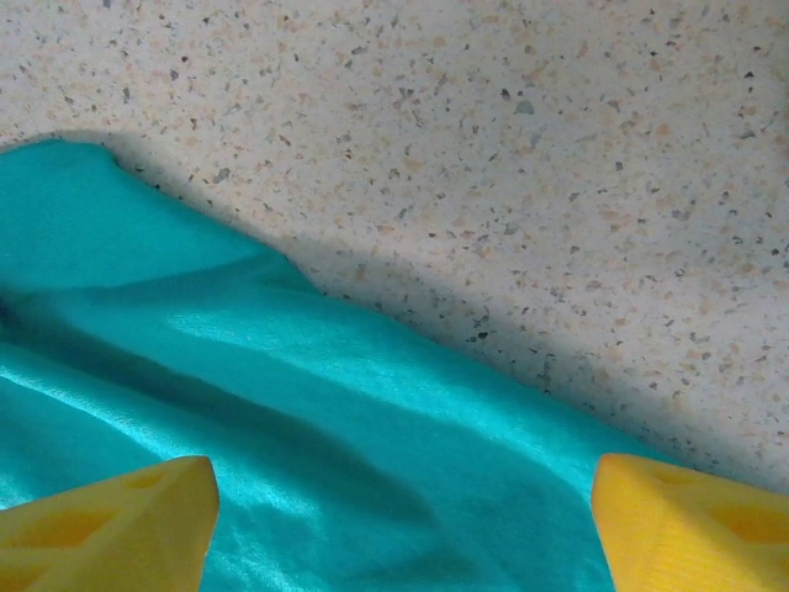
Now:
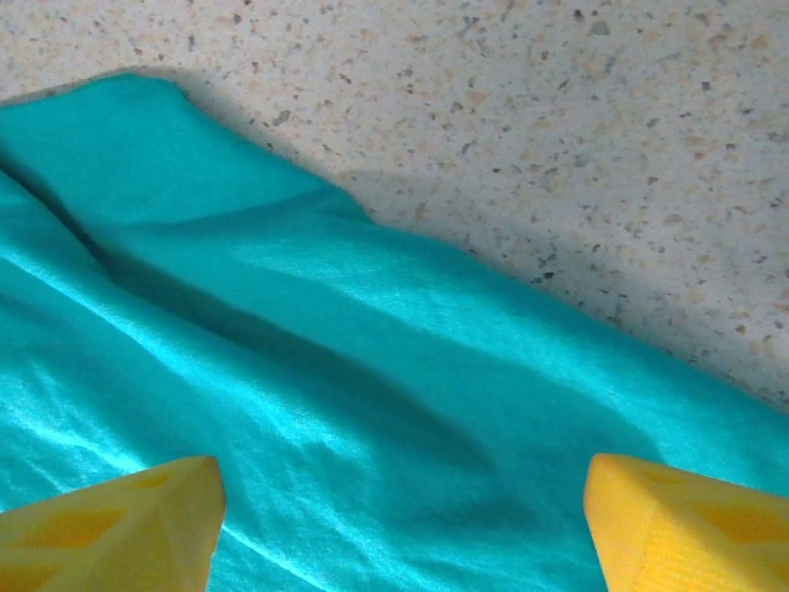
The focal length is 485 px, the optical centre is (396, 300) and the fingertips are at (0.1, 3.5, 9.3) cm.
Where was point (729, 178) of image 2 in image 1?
[640, 249]
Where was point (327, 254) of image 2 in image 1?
[267, 326]
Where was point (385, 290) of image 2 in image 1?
[325, 359]
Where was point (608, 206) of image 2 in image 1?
[535, 272]
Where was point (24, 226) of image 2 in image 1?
out of view
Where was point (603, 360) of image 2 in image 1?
[530, 424]
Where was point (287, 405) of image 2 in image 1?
[231, 464]
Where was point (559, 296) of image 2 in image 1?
[492, 354]
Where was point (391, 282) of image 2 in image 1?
[330, 353]
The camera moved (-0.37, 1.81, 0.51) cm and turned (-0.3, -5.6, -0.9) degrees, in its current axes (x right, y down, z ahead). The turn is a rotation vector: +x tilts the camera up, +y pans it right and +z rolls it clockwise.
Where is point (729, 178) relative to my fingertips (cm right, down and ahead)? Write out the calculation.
In image 1: (640, 249)
Lens distortion: small
With the camera's turn undone = (640, 249) rotated by (0.3, 5.6, 0.9) degrees = (704, 248)
Disparity in y = 248 − 178 = 70 px
Pixels from centre = 248 − 300 = -52 px
Depth = (focal length × move down − pixels from centre × move ahead) / disparity = (485 × 1.81 − (-52) × 0.51) / 70 = (877.85 − (-26.52)) / 70 = 904.37 / 70 = 12.9 cm
Right of the camera ≈ 9.0 cm
Down from the camera ≈ -3.3 cm
Offset = (right, down, depth) − fingertips = (9.0, -3.3, 12.9) − (0.1, 3.5, 9.3) = (8.9, -6.8, 3.6) cm
Between the fingers? no
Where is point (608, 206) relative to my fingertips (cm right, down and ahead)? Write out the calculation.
In image 1: (535, 272)
Lens distortion: small
With the camera's turn undone = (535, 272) rotated by (0.3, 5.6, 0.9) degrees = (588, 271)
Disparity in y = 271 − 206 = 65 px
Pixels from centre = 271 − 300 = -29 px
Depth = (focal length × move down − pixels from centre × move ahead) / disparity = (485 × 1.81 − (-29) × 0.51) / 65 = (877.85 − (-14.79)) / 65 = 892.64 / 65 = 13.7 cm
Right of the camera = (x − centre x) × depth / focal length = (608 − 396) × 13.7 / 485 = 6.0 cm
Down from the camera = (y − centre y) × depth / focal length = (206 − 300) × 13.7 / 485 = -2.7 cm
Offset = (right, down, depth) − fingertips = (6.0, -2.7, 13.7) − (0.1, 3.5, 9.3) = (5.9, -6.2, 4.4) cm
Between the fingers? no
